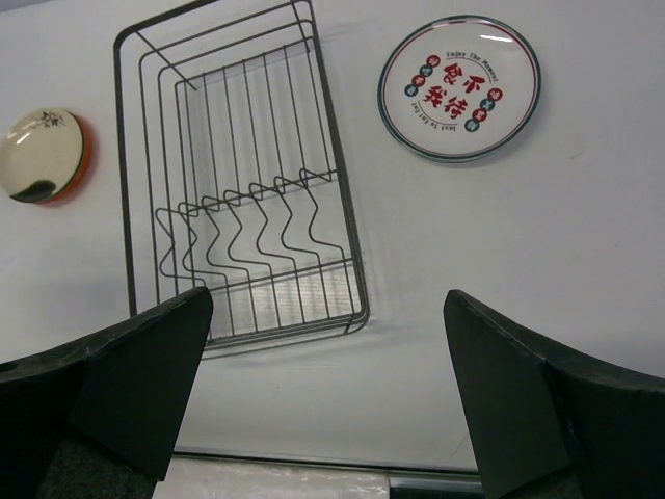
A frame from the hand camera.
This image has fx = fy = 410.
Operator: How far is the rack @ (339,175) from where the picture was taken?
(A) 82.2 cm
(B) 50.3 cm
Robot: B
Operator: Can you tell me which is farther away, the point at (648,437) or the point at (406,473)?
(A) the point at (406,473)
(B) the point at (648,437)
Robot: A
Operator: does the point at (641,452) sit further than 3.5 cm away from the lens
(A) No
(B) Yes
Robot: B
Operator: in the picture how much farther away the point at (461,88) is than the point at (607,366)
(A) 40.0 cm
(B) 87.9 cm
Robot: A
